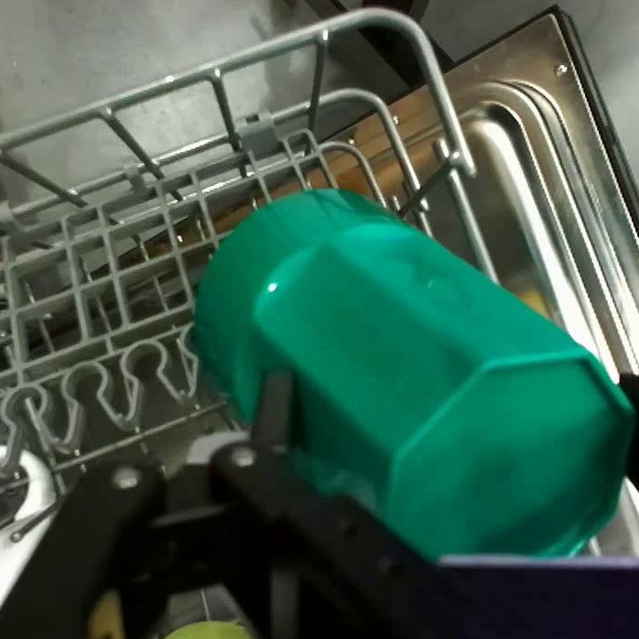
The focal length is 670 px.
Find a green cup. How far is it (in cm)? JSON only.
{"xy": [470, 417], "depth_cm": 13.9}
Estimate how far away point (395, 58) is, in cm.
90.5
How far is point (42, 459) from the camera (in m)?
0.316
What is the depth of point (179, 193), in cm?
25.2
